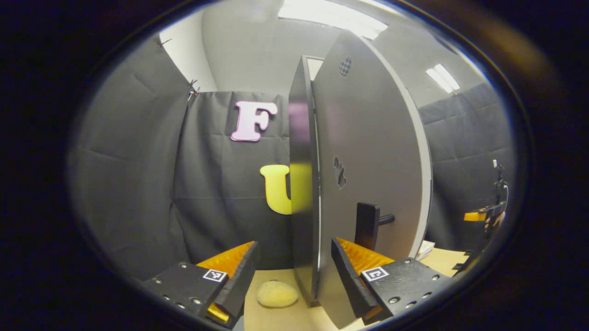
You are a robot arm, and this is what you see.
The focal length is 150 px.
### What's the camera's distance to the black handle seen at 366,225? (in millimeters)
117 millimetres

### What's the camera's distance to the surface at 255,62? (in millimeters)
1491 millimetres

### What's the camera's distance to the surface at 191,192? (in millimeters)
607 millimetres

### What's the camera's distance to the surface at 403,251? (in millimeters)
95 millimetres

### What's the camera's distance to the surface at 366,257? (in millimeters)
89 millimetres

